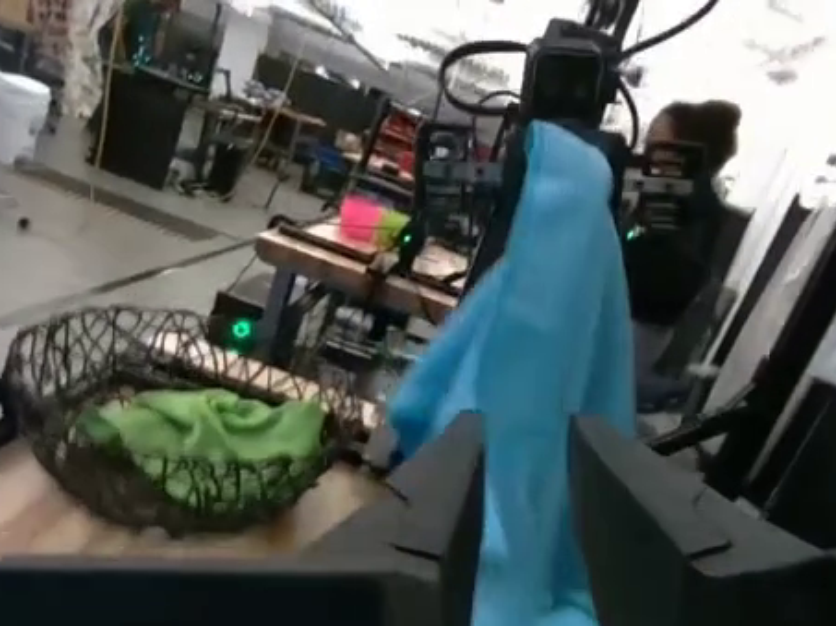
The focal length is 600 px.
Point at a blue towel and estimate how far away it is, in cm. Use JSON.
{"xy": [530, 357], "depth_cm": 26.0}
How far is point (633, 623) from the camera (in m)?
0.074
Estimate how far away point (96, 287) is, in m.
3.074
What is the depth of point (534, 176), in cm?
28.9
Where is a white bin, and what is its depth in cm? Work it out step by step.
Pixel: (17, 98)
Edges: (15, 74), (15, 159)
Size in pixels = 159 − 74 = 85 px
Actual size ≈ 61.0 cm
Depth = focal length × actual size ÷ size in pixels = 600 × 61.0 ÷ 85 = 430.6 cm
